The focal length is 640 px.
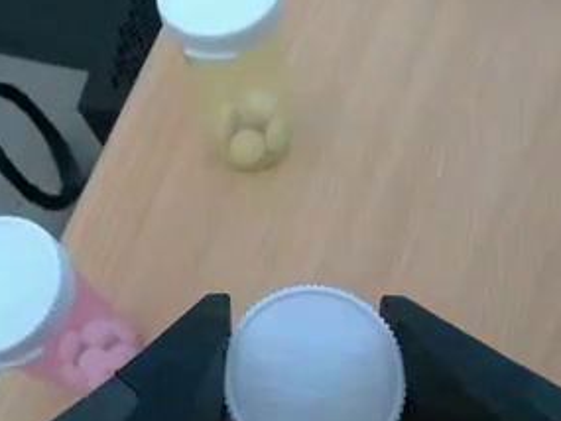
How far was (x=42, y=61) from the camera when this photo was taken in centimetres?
144.8

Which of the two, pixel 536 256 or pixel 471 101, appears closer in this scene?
pixel 536 256

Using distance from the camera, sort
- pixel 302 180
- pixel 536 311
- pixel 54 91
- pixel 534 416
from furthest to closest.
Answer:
pixel 54 91 → pixel 302 180 → pixel 536 311 → pixel 534 416

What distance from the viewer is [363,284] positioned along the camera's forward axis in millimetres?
167

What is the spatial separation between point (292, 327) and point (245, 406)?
0.046 ft

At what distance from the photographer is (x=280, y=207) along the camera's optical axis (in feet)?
0.586

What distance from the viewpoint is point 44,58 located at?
1452 mm

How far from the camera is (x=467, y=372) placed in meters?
0.077

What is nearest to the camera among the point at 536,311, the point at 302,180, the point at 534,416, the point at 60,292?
the point at 534,416

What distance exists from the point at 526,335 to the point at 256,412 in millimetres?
91

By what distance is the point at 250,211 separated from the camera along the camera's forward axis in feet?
0.586

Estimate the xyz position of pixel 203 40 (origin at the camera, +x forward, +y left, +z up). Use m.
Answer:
(0.129, 0.016, 0.034)

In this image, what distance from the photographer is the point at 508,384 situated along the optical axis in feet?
0.239

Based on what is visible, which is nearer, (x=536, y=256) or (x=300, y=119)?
(x=536, y=256)

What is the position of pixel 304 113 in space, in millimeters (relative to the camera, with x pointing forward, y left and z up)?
(192, -7, 29)

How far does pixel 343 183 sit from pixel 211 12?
0.068 m

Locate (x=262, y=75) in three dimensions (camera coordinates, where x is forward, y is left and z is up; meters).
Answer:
(0.148, 0.004, 0.031)

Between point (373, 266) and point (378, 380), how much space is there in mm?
74

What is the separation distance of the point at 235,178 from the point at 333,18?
64mm

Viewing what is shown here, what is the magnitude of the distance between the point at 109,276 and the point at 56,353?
53 mm

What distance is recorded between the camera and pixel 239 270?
17.2 centimetres

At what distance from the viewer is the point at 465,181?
0.177 meters

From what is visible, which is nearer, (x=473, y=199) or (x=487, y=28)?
(x=473, y=199)
